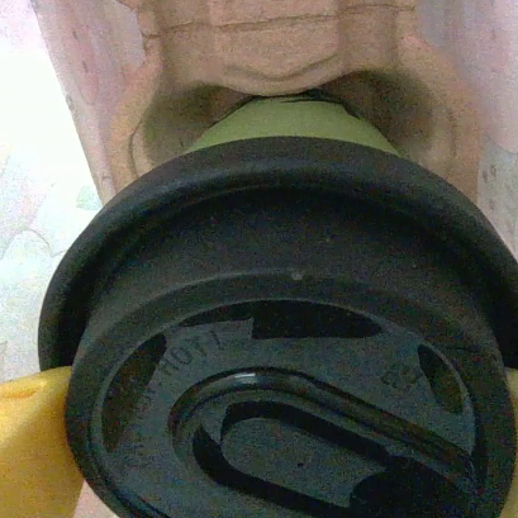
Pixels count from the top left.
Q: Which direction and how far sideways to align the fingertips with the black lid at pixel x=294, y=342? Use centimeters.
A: 0.1 centimetres to the right
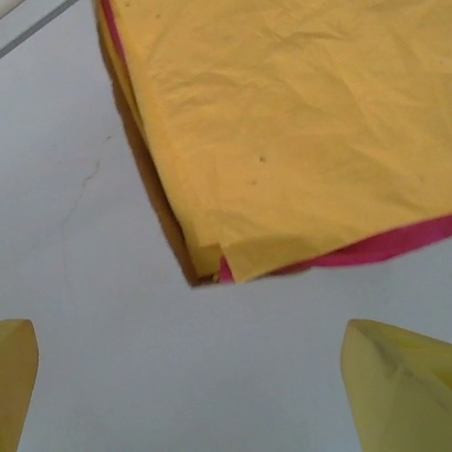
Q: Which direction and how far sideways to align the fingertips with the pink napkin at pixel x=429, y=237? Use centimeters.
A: 11.4 centimetres to the right
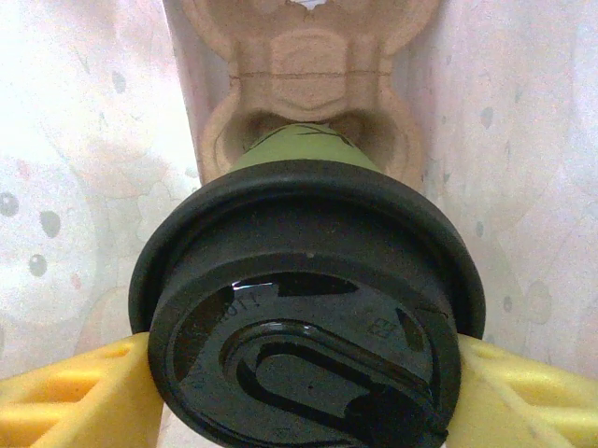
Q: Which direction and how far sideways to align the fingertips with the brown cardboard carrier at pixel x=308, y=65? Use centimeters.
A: 0.3 centimetres to the right
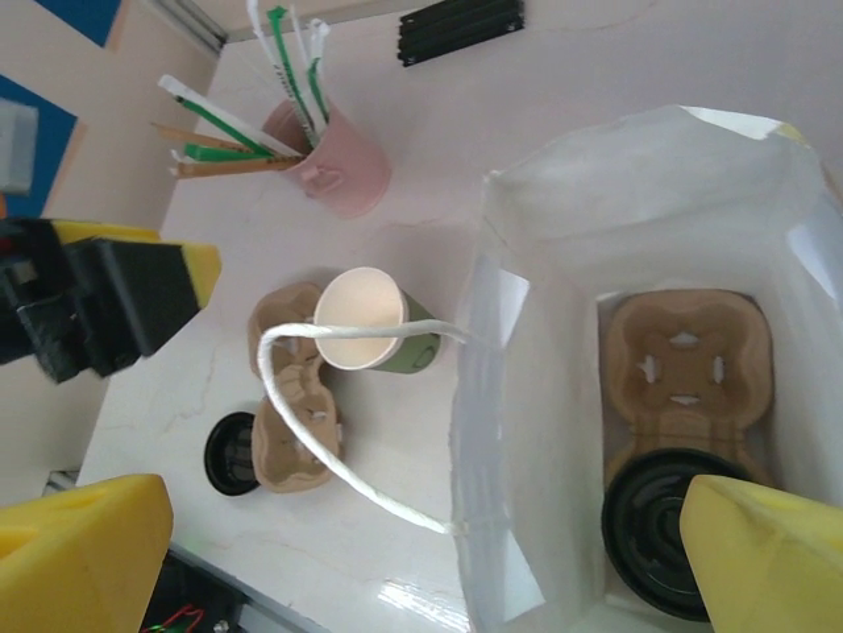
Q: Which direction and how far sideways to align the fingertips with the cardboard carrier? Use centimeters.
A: 20.5 centimetres to the right
